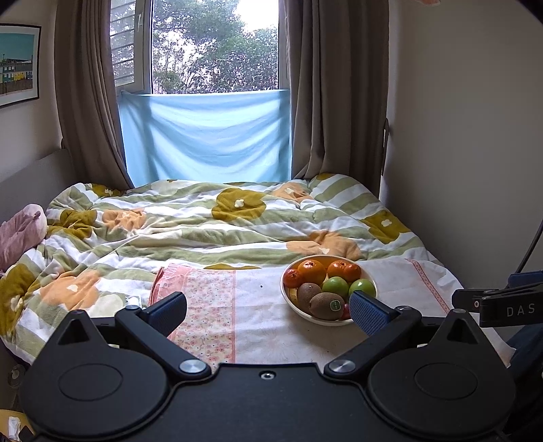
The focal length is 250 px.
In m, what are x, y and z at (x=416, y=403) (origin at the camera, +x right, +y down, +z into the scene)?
(0.035, 0.039, 0.042)

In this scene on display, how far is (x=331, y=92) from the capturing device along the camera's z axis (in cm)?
121.5

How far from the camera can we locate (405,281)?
534 millimetres

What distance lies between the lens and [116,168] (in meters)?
1.412

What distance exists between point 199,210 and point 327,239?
23.84 inches

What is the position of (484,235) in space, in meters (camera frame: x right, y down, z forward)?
(0.882, -0.002, 0.750)

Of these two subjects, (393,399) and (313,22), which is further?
(313,22)

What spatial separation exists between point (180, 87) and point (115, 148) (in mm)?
573

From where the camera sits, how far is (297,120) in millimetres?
1355

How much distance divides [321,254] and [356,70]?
114.6 centimetres

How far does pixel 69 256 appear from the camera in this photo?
2.639 feet

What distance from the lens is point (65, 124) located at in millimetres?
1154

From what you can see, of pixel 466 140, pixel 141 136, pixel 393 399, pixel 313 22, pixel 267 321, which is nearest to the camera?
pixel 393 399

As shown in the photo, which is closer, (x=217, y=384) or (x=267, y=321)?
(x=217, y=384)

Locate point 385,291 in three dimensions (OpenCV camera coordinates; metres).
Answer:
(0.261, 0.123, 0.511)

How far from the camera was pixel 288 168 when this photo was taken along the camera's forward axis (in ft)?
5.612

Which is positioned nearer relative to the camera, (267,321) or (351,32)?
(267,321)

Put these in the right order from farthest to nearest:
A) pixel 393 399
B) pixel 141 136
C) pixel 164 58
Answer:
pixel 141 136, pixel 164 58, pixel 393 399

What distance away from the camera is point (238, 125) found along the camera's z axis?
5.091ft

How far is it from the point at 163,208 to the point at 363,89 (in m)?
1.341

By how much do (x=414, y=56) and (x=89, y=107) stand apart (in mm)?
1931

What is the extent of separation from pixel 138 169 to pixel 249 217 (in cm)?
103.8

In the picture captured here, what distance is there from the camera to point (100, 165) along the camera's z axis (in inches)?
53.61
